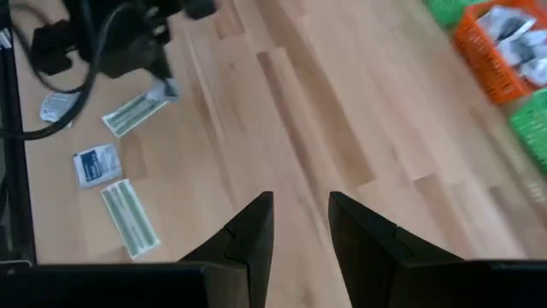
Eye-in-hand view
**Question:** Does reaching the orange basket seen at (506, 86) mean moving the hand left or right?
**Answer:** Looks like right.

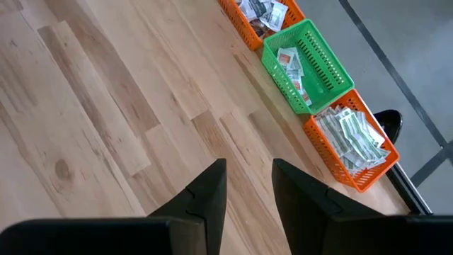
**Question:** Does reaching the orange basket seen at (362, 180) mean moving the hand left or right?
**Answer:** Looks like right.

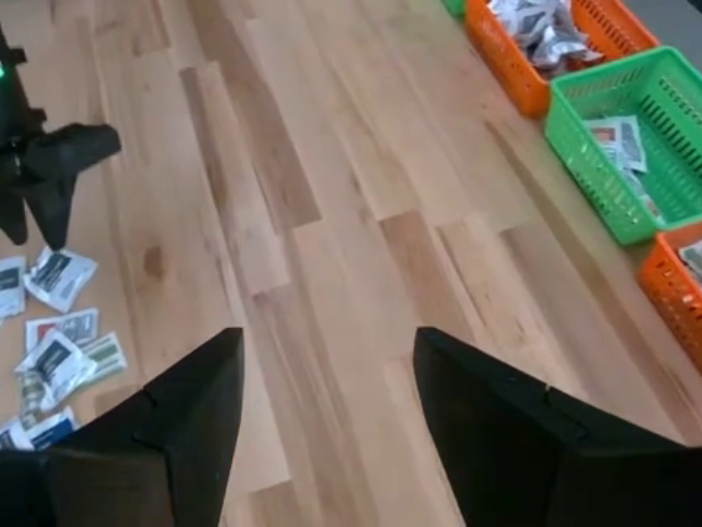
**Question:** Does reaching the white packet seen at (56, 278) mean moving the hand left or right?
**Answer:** Looks like left.

